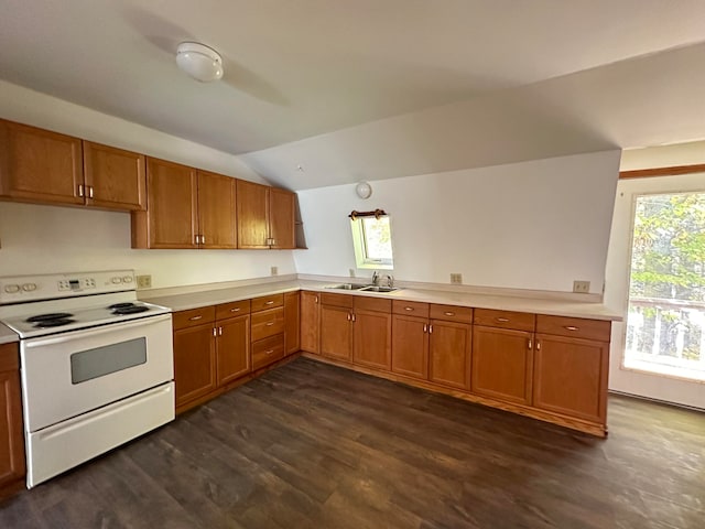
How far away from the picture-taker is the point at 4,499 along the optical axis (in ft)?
5.43

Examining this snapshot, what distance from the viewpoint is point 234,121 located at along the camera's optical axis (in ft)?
8.55

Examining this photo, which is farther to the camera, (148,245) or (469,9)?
(148,245)

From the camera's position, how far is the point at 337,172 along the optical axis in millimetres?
3443

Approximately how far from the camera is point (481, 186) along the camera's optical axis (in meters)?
2.91

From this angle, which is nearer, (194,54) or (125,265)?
(194,54)

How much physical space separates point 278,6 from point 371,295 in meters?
2.50

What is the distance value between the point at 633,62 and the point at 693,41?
0.71 ft

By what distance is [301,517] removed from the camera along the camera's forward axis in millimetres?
1567

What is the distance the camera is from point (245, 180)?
3.47m

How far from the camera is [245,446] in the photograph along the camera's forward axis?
212cm

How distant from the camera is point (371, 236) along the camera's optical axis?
397cm

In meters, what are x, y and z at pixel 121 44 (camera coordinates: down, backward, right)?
(-1.21, -1.62, -1.27)

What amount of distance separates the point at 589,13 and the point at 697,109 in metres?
1.28

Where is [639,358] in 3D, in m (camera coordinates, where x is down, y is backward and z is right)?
(0.94, -2.94, 2.86)

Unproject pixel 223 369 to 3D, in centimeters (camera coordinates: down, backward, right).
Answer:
(101, -284, -124)

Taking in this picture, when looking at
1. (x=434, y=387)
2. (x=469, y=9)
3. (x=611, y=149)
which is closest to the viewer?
(x=469, y=9)

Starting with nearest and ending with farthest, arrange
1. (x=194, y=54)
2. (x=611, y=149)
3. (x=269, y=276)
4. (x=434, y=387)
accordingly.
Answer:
1. (x=194, y=54)
2. (x=611, y=149)
3. (x=434, y=387)
4. (x=269, y=276)

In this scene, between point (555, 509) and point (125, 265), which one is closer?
point (555, 509)

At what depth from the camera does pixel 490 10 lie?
1333 millimetres

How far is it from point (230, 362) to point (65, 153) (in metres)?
2.09

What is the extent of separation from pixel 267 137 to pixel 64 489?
2.99m

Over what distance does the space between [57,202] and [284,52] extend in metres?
1.84
